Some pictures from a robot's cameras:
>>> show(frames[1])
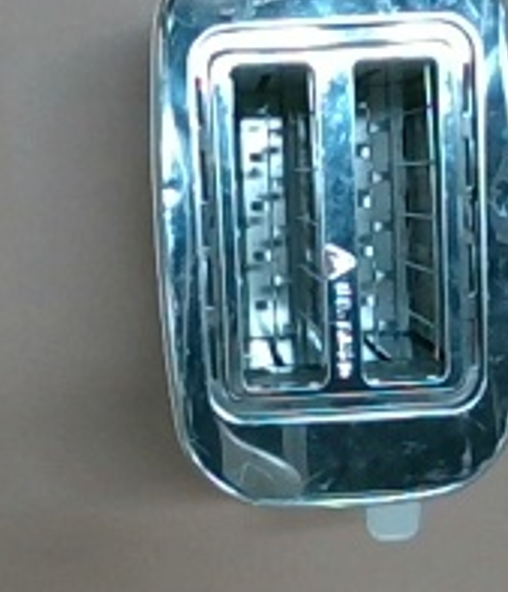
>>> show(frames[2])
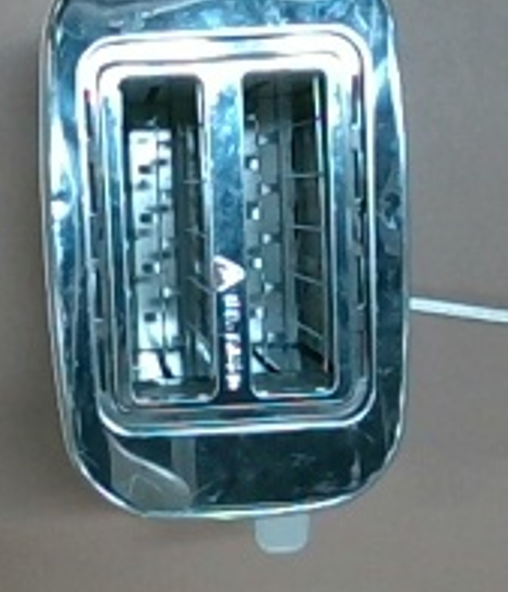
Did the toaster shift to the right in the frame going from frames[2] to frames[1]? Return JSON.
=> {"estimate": "yes"}
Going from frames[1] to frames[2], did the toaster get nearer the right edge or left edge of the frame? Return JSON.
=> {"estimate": "left edge"}
